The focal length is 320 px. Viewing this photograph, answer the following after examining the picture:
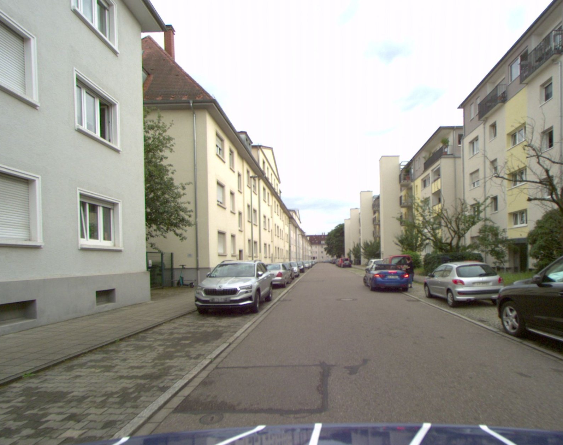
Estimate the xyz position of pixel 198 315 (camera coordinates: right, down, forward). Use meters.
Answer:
(-2.38, 2.75, 9.56)

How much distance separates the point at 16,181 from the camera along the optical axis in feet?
24.8

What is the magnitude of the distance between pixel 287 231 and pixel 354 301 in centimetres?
4668

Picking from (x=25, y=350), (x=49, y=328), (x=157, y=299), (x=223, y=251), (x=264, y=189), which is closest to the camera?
(x=25, y=350)

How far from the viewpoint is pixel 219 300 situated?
9.00m

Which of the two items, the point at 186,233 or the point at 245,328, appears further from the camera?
the point at 186,233

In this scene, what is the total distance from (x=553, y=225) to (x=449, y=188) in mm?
21723

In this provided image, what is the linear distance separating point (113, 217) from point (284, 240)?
43219 millimetres

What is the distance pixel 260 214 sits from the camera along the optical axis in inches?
1328

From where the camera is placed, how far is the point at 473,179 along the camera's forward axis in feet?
87.3

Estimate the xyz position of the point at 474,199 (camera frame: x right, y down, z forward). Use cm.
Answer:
(1645, -198, 2591)

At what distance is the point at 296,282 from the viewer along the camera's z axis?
901 inches

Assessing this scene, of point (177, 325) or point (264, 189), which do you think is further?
point (264, 189)

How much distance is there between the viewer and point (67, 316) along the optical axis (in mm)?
8324

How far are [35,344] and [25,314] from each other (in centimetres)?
112

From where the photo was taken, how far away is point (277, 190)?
48.1 metres

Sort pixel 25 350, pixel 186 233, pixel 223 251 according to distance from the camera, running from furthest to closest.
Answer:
1. pixel 223 251
2. pixel 186 233
3. pixel 25 350

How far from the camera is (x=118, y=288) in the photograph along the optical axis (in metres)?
10.3

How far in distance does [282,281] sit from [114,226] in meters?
9.12

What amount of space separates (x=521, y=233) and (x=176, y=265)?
21549mm

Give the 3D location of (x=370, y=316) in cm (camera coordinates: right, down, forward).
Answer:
(268, 278, 906)

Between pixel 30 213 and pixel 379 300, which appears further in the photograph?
pixel 379 300

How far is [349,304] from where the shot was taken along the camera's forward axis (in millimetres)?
11579
